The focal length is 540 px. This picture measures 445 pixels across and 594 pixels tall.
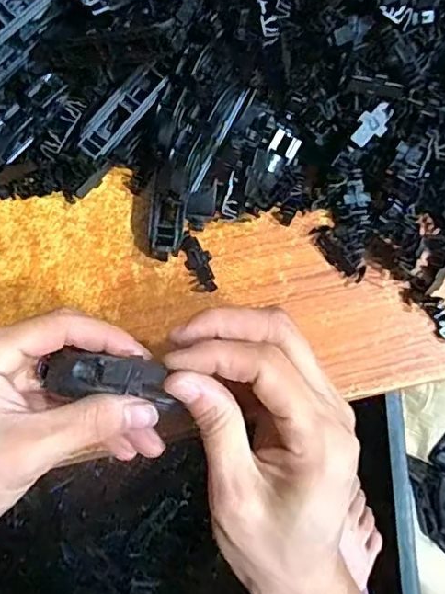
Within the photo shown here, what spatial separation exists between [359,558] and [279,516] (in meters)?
0.371

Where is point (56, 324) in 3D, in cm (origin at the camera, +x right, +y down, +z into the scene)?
(-7.2, 1.0, 23.2)

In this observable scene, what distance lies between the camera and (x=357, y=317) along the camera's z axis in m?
0.299

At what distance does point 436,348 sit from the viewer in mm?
298

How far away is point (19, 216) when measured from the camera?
0.988ft

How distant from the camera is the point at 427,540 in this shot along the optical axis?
0.816 metres

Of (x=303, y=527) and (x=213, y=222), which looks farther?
(x=213, y=222)

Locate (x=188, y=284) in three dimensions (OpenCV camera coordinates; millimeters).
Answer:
(-19, -9, 298)

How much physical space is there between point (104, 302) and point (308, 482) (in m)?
0.141

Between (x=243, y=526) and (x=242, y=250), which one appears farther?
(x=242, y=250)

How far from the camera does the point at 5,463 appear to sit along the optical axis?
21.5 centimetres

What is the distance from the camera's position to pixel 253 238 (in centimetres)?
30.4

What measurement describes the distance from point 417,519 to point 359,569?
32.0 centimetres

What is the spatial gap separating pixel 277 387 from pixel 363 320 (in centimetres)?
10.1

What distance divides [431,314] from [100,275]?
0.178m

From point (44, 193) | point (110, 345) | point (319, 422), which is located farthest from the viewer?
point (44, 193)

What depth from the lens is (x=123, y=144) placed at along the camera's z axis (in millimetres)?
291

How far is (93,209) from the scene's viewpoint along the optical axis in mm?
303

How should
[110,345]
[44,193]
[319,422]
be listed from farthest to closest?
[44,193] > [110,345] > [319,422]

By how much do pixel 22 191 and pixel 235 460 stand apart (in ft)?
0.604

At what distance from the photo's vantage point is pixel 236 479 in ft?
0.731

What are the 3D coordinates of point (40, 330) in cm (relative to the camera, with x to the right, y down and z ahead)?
(-7.8, 1.3, 22.8)

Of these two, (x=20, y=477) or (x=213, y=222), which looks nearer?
(x=20, y=477)
